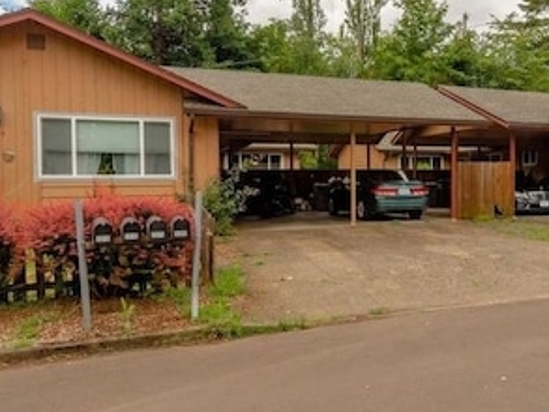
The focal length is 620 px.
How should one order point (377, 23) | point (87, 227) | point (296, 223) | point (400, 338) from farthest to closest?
point (377, 23), point (296, 223), point (87, 227), point (400, 338)

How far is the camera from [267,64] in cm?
3183

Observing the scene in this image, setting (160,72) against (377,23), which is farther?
(377,23)

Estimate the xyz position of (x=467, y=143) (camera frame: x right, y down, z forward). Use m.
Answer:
(7.99, -2.61, 24.52)

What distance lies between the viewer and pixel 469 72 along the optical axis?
102ft

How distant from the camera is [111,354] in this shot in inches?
244

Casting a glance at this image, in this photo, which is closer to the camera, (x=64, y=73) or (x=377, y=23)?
(x=64, y=73)

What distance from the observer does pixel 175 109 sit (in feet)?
47.0

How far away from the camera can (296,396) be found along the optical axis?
4.64 meters

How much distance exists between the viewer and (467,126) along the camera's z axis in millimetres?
16719

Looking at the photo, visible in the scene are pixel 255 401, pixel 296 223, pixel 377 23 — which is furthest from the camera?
pixel 377 23

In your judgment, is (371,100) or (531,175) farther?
(531,175)

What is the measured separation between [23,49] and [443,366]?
37.4ft

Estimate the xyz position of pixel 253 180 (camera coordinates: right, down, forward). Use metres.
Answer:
(-0.60, -0.88, 21.68)

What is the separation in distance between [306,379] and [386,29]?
3153cm

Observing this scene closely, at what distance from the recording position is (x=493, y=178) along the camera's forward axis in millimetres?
17433

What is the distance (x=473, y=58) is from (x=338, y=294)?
26.4 meters

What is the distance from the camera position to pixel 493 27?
3521cm

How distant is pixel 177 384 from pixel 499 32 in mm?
34596

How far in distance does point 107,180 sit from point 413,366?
1002cm

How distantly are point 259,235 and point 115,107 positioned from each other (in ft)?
13.7

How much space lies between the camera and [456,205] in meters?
17.4

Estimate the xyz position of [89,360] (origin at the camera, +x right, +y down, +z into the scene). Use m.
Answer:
(-1.64, 1.41, 6.05)
